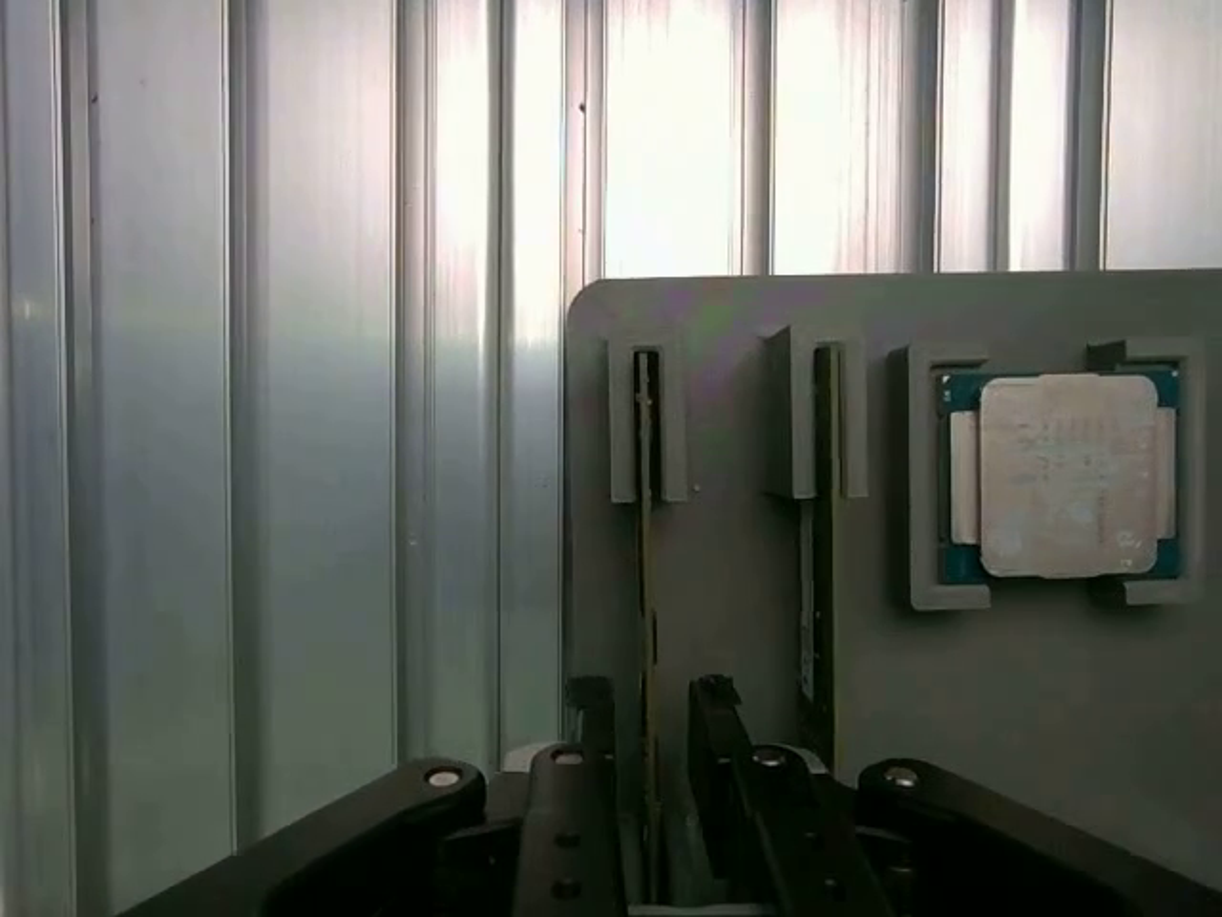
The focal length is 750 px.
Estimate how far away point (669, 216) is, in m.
0.18
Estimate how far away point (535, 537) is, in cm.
18.0
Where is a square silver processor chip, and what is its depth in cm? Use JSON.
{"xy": [1066, 440], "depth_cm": 15.9}
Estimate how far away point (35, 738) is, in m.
0.18
